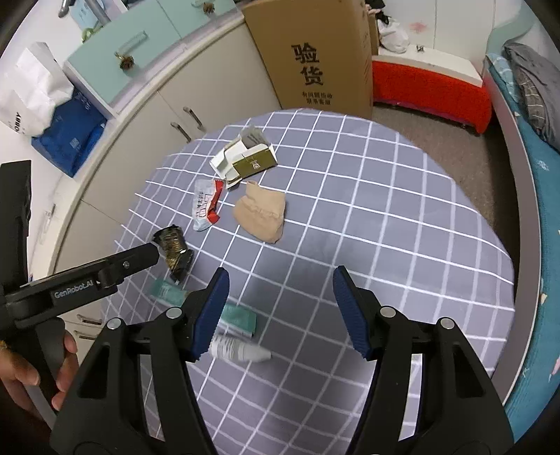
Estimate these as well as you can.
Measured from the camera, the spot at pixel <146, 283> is 10.0 inches away.
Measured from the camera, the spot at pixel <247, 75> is 31.0 inches away.
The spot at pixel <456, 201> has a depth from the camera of 7.1 inches.
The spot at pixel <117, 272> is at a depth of 4.2 inches.
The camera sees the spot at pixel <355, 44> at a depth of 22.9 inches.
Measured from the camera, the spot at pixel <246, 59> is 29.0 inches away.
